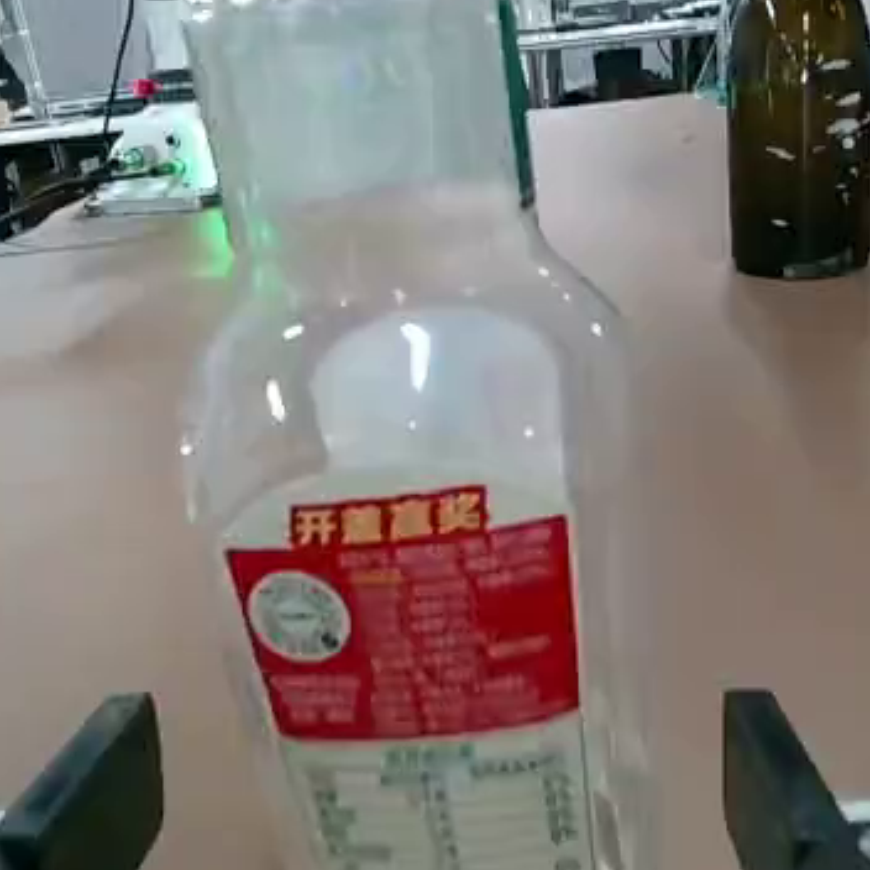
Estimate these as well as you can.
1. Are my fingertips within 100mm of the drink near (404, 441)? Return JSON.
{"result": true}
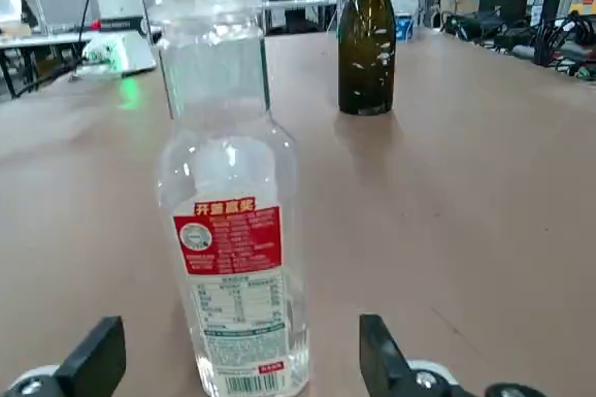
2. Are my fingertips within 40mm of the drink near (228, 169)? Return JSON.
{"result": false}
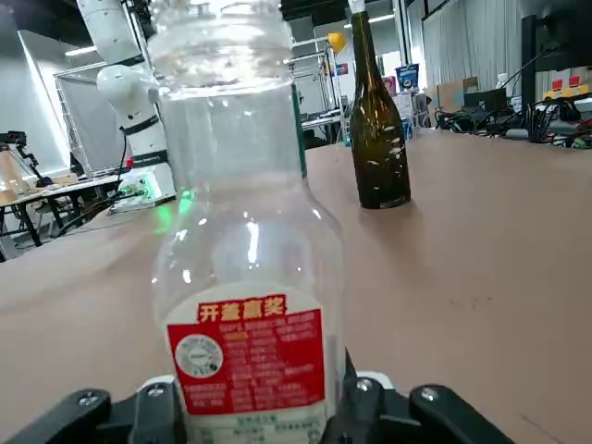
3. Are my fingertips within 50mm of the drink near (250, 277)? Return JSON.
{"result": false}
